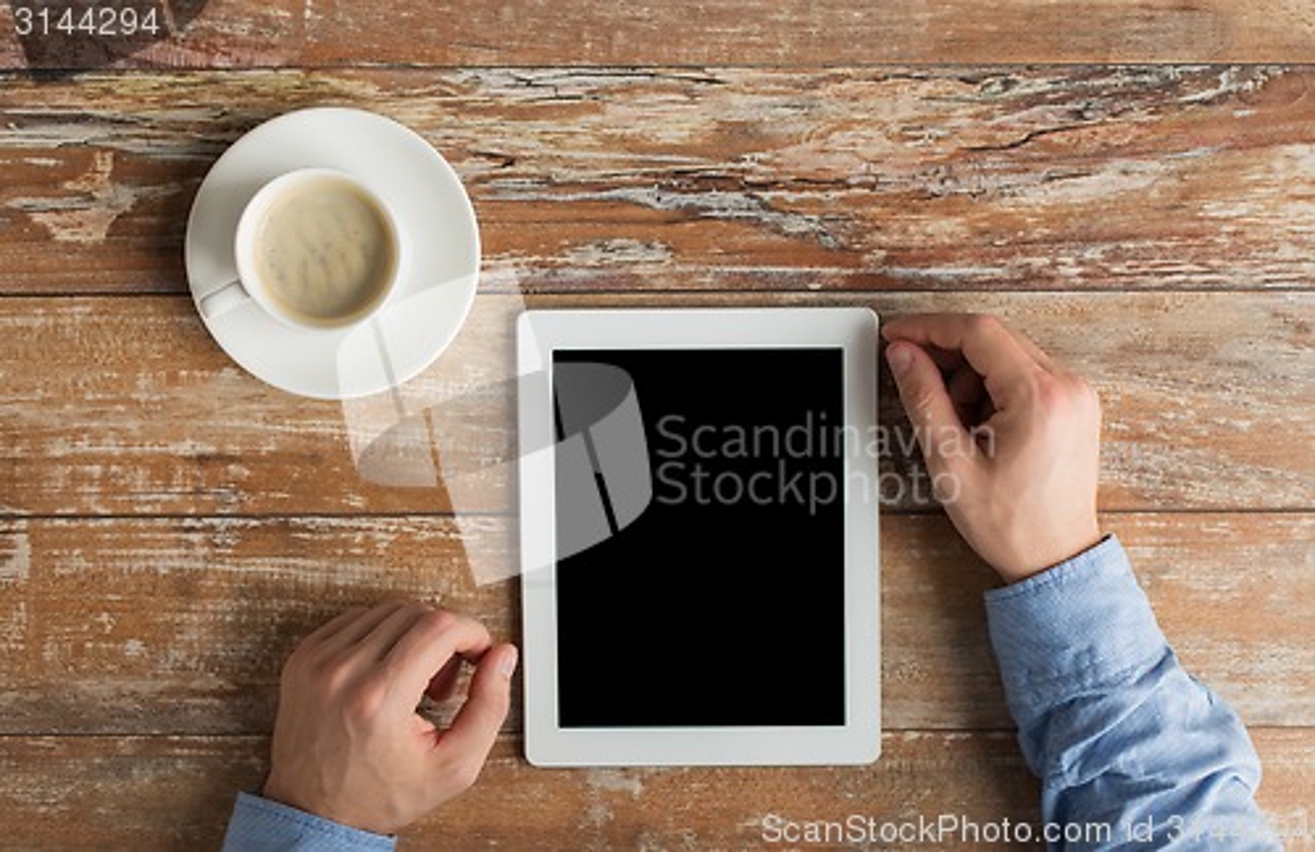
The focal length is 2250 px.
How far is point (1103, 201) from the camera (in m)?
1.202
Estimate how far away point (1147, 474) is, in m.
1.210
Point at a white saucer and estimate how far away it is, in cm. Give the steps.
Location: (416, 216)
Endpoints: (287, 114), (395, 385)
Size in the image = √((395 - 287)² + (385 - 114)²) = 292 px
True size ≈ 15.2 cm
Depth = focal length × true size / size in the image = 2250 × 15.2 / 292 = 117.1 cm
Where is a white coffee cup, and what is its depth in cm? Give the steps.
Location: (314, 253)
Endpoints: (201, 301), (398, 227)
Size in the image = √((398 - 201)² + (301 - 227)²) = 210 px
True size ≈ 10.8 cm
Depth = focal length × true size / size in the image = 2250 × 10.8 / 210 = 115.7 cm
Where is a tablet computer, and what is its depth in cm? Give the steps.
Location: (698, 535)
Endpoints: (693, 308), (708, 761)
Size in the image = √((708 - 693)² + (761 - 308)²) = 453 px
True size ≈ 24.1 cm
Depth = focal length × true size / size in the image = 2250 × 24.1 / 453 = 119.7 cm
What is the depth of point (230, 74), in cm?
118.9
